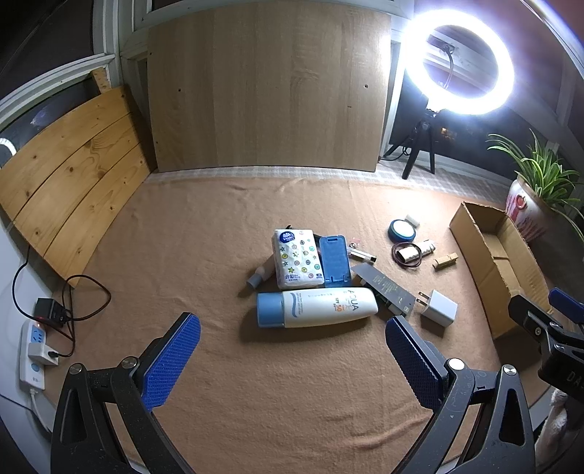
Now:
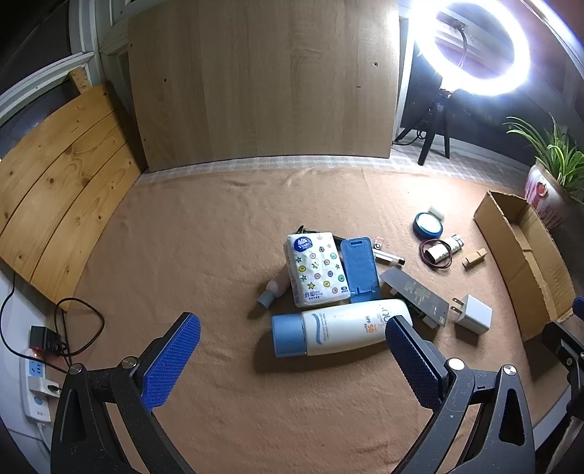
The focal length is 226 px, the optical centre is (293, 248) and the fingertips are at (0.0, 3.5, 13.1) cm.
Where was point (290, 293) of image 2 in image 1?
[274, 277]
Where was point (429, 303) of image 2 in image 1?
[395, 294]
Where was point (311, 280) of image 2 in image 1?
[291, 266]
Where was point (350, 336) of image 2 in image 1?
[321, 313]
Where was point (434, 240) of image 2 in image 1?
[406, 243]
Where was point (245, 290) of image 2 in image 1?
[238, 274]
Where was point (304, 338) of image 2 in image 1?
[282, 312]
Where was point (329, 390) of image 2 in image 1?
[302, 360]
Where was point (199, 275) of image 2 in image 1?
[201, 261]
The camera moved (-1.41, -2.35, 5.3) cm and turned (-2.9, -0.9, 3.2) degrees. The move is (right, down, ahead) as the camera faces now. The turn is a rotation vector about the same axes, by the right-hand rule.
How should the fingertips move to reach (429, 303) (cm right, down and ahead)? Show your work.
In image 1: (395, 294)
Lens distortion: too large to triangulate
Estimated depth: about 22.1 cm
Right of the camera: about 15.7 cm
Down from the camera: about 6.4 cm
From the fingertips = (right, down, depth) - fingertips = (15.7, 6.4, 22.1) - (0.0, 3.5, 13.1) = (15.7, 2.9, 9.0) cm
Between the fingers? no
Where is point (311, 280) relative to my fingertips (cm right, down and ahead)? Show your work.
In image 1: (291, 266)
Lens distortion: small
Corrected for the turn = (291, 266) rotated by (2.9, 0.9, -3.2) degrees = (295, 255)
Disparity in y = 255 - 280 = -25 px
Pixels from centre = 255 - 248 = 7 px
Depth = (focal length * move down - pixels from centre * move ahead) / disparity = (226 * (-2.35) - 7 * 5.3) / (-25) = (-531.1 - 37.1) / (-25) = -568.2 / (-25) = 22.7 cm
Right of the camera = (x - centre x) * depth / focal length = (311 - 293) * 22.7 / 226 = 1.8 cm
Down from the camera = (y - centre y) * depth / focal length = (280 - 248) * 22.7 / 226 = 3.2 cm
From the fingertips = (right, down, depth) - fingertips = (1.8, 3.2, 22.7) - (0.0, 3.5, 13.1) = (1.8, -0.3, 9.6) cm
Between the fingers? no
